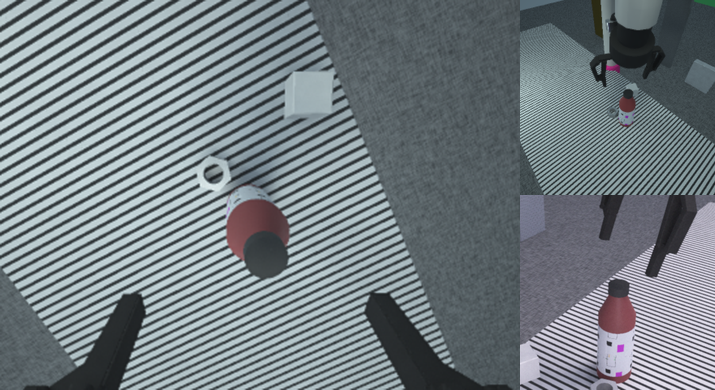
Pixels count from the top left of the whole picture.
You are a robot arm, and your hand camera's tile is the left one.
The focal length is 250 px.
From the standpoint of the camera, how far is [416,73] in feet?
4.014

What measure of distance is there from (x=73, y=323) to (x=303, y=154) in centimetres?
39.8

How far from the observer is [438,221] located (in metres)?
1.376

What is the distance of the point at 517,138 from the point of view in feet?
4.413

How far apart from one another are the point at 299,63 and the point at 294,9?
56 mm

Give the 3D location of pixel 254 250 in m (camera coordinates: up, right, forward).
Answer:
(-0.037, -0.005, 0.166)

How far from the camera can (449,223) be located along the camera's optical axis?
1385mm

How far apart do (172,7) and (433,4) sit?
1364mm

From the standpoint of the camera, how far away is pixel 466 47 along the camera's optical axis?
1.233m

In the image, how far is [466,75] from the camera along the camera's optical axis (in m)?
1.256

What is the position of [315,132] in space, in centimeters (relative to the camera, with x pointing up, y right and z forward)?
(7.7, 6.5, 32.2)

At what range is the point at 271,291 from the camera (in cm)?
35.4

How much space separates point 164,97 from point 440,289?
1698mm

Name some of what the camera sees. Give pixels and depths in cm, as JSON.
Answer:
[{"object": "nut", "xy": [212, 185], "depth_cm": 29.6}, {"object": "bottle", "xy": [253, 220], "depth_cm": 19.3}, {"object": "block", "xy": [308, 95], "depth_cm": 27.2}]

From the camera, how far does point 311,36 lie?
302mm
